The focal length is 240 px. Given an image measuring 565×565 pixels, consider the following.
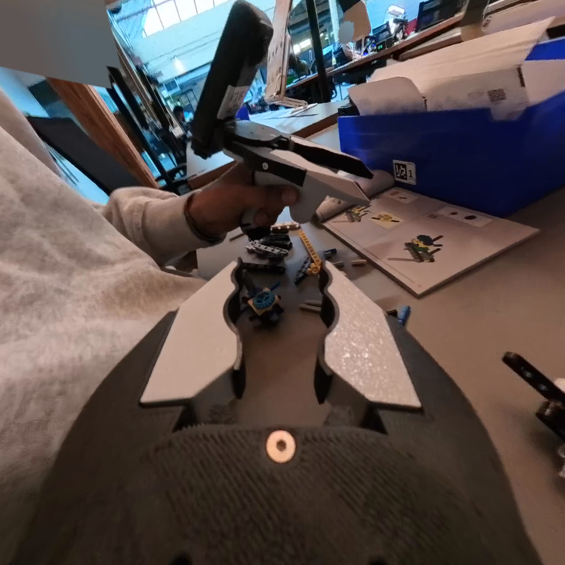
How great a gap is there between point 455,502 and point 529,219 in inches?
11.76

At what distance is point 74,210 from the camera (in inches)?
8.22

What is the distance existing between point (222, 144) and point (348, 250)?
0.586 ft

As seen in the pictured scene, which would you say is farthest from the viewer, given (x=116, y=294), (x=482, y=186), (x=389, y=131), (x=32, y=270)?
(x=389, y=131)

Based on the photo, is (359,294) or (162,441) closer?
(162,441)

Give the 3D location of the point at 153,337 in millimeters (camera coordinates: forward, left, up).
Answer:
(81, 44, -19)

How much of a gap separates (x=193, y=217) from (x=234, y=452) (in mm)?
267

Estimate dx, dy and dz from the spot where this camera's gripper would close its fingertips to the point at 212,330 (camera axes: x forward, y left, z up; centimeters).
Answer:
(-6.9, 2.5, -3.1)

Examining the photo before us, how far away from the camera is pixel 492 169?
22.1 cm

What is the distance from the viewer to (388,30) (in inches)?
134.08

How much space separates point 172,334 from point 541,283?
0.255m

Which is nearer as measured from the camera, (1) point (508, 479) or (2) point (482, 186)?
(1) point (508, 479)

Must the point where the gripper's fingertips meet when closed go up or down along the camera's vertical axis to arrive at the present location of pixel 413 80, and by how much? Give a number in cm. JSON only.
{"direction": "up", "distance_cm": 19.9}

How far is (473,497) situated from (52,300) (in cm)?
21.6

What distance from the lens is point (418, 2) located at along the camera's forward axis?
4.527 metres

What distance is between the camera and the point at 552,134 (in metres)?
0.195

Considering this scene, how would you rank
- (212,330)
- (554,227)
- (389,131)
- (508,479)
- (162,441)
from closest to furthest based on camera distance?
(162,441) < (212,330) < (508,479) < (554,227) < (389,131)

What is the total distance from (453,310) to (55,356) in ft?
0.863

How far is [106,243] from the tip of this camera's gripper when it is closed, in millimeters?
183

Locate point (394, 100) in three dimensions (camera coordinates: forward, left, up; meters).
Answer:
(0.277, -0.131, 0.212)

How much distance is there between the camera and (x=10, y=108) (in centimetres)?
21.8

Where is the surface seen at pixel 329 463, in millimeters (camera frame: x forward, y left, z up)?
(47, -9, -36)

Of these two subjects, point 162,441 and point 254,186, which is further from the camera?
point 254,186

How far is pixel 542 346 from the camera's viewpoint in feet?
0.493

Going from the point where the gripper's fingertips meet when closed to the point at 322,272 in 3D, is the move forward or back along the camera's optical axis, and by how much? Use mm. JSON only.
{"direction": "back", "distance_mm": 27}

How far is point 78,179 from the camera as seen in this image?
3.660 meters

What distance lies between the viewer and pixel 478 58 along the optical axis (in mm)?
192
